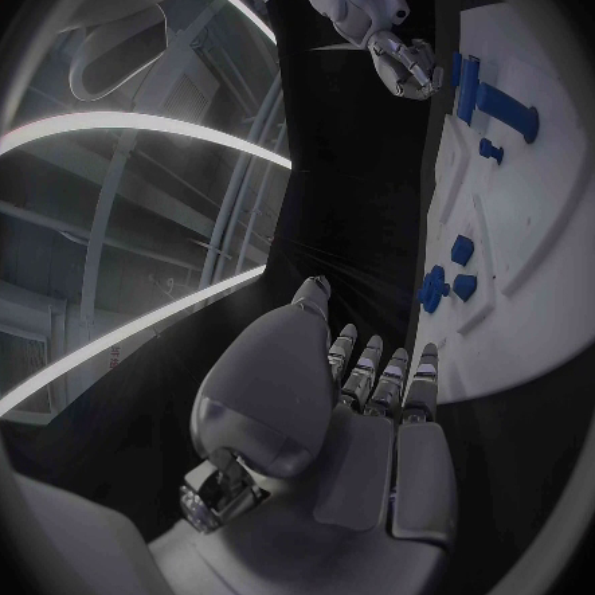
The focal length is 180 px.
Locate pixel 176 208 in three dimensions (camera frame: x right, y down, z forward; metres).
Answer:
(-1.470, -0.854, 1.851)

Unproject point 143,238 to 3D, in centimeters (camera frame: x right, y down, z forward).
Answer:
(-183.7, -55.0, 168.6)

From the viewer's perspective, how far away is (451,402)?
10.2 cm

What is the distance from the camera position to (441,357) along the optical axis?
0.479ft

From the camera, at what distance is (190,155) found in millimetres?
1824

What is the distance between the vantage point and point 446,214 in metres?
0.190

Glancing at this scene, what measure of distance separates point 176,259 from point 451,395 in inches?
106.12

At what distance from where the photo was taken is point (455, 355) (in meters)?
0.117

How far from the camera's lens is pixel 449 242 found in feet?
0.592

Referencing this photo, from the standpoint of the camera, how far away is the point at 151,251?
180.9cm

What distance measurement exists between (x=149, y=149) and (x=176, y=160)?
36.9 cm

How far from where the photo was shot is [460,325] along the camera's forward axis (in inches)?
4.44

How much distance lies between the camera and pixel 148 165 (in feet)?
4.750

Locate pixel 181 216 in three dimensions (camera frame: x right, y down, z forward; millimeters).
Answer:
(-1439, -796, 1941)
